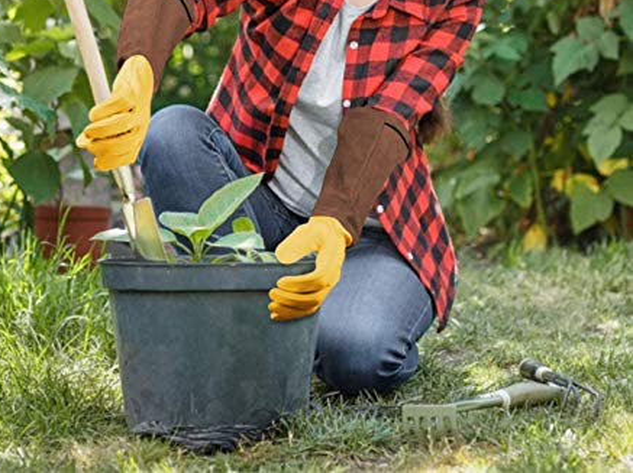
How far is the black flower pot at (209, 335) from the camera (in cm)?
300.7
